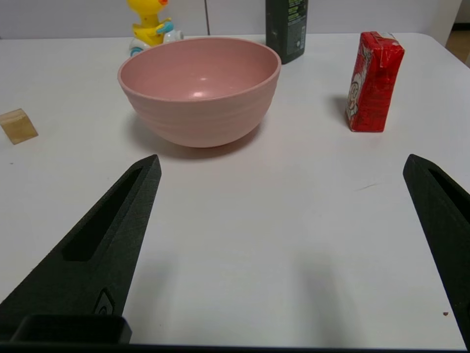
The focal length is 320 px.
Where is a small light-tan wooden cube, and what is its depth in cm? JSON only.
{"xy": [16, 126], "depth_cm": 33.3}
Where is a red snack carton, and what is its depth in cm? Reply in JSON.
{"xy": [372, 82], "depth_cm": 29.8}
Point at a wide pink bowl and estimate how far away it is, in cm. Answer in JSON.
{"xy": [199, 90], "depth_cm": 36.7}
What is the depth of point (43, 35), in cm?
59.9
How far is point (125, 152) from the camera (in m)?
0.321
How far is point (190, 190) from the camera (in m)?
0.278
